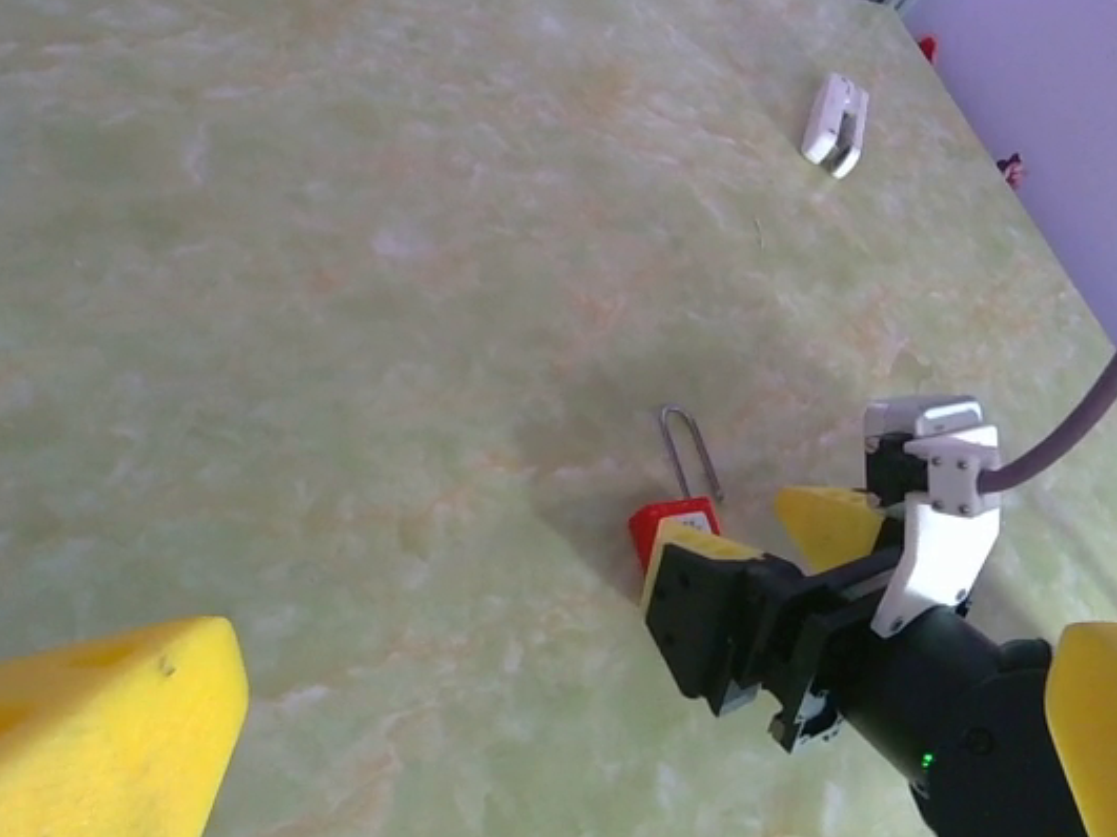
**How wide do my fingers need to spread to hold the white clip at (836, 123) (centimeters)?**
4.5 centimeters

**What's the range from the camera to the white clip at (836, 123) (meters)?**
0.648 meters

